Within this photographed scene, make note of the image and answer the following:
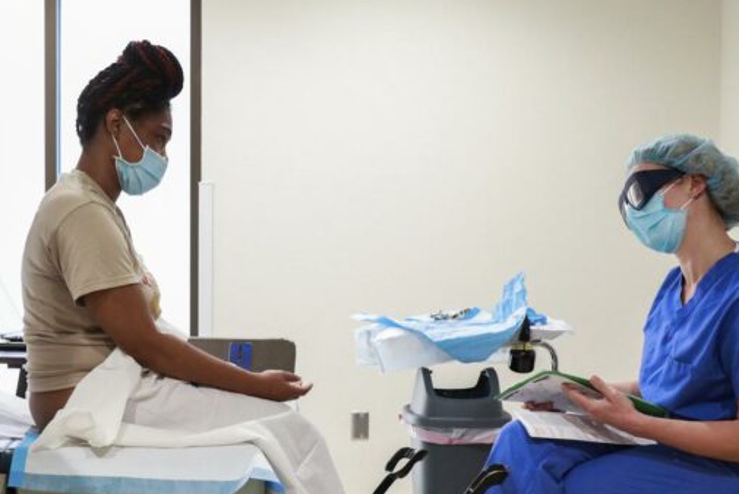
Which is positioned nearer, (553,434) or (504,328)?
(553,434)

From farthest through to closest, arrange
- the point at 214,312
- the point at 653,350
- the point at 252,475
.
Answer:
1. the point at 214,312
2. the point at 653,350
3. the point at 252,475

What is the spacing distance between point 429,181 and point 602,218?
758 mm

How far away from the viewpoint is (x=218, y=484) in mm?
2020

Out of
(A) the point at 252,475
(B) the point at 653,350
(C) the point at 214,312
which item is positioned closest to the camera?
(A) the point at 252,475

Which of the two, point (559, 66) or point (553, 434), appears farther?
point (559, 66)

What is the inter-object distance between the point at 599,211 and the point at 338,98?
1.22m

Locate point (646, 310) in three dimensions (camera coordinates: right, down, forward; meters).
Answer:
(1.18, 0.28, 5.04)

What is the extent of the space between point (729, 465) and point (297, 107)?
116 inches

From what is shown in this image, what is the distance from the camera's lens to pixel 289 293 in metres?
4.86

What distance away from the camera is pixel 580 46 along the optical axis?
5052 mm

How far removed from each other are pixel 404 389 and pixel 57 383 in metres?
2.77

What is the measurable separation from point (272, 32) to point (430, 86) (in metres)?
0.71

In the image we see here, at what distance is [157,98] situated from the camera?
7.74 feet

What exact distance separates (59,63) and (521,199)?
82.4 inches

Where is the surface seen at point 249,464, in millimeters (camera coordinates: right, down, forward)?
(-223, 407, 2085)

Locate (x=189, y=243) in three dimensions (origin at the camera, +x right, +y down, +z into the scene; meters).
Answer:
(-0.79, -0.02, 4.96)

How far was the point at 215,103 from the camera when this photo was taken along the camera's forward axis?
4843mm

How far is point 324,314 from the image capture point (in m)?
4.87

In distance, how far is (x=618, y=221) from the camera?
504 cm

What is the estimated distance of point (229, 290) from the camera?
15.9ft

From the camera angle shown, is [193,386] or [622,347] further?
[622,347]

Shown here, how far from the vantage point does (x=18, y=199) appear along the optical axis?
4.89m
